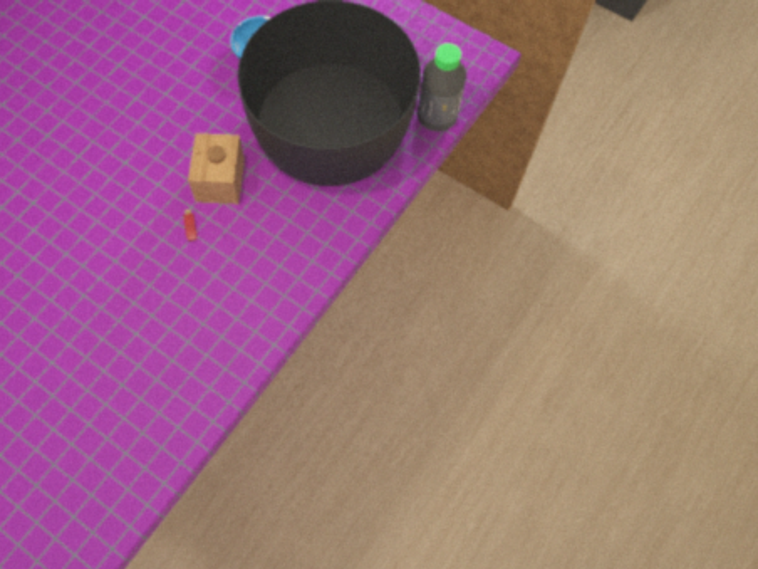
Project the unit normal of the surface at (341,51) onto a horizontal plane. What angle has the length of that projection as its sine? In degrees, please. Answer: 77°
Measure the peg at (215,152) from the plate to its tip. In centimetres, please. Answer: 0.8 cm
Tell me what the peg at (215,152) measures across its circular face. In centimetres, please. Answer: 2.2 cm
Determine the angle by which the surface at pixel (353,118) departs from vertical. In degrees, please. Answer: 90°
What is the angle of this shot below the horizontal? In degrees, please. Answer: 66°
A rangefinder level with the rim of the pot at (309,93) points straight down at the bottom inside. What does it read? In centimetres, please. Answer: 10.7 cm
